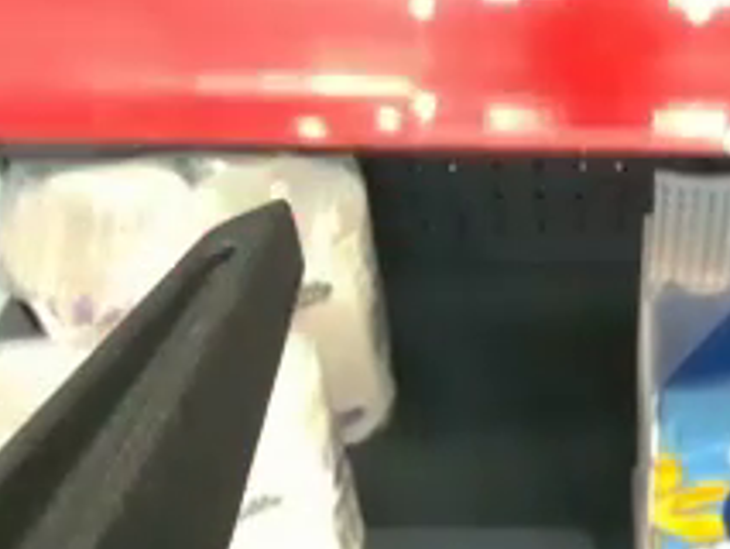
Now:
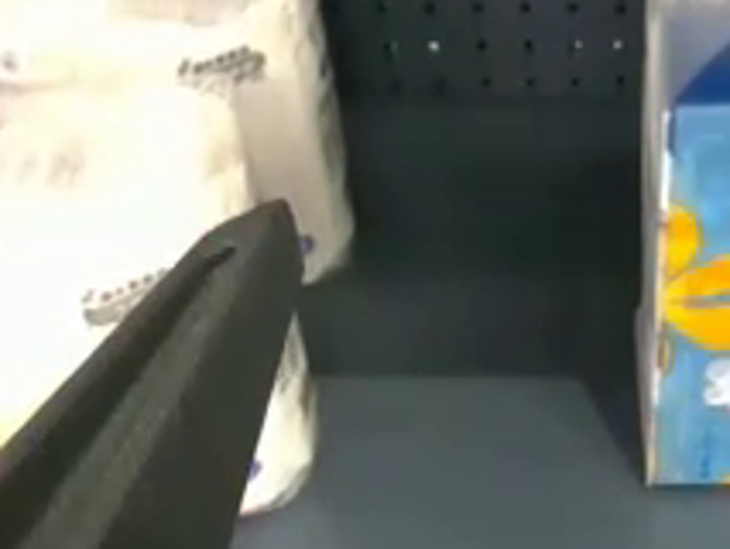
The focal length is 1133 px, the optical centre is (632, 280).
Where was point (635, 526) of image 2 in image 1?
out of view
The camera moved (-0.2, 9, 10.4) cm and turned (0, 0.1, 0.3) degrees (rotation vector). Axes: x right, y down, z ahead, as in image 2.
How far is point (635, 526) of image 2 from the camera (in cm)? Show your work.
In image 1: out of view, so can't triangulate
Depth ≈ 44.9 cm
